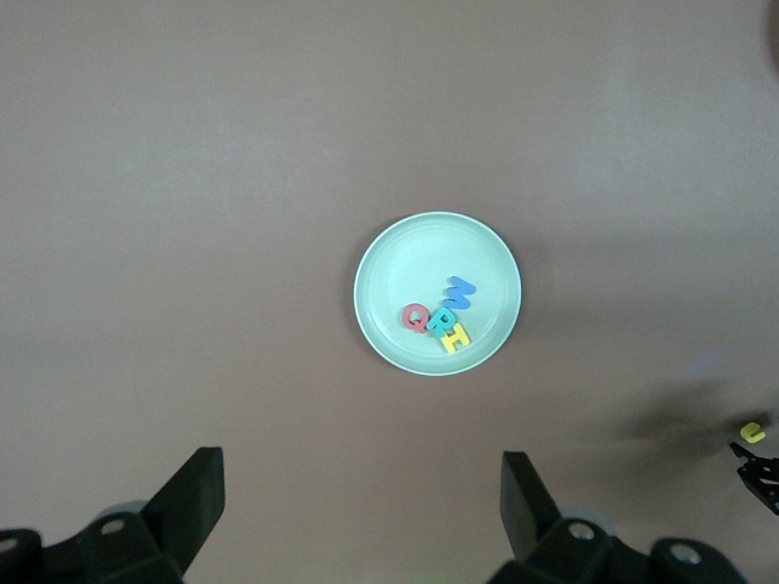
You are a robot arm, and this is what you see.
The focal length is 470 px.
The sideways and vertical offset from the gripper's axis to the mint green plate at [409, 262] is 3 cm right and 7 cm up.
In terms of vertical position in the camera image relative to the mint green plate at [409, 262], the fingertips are further down.
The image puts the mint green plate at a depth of 58 cm.
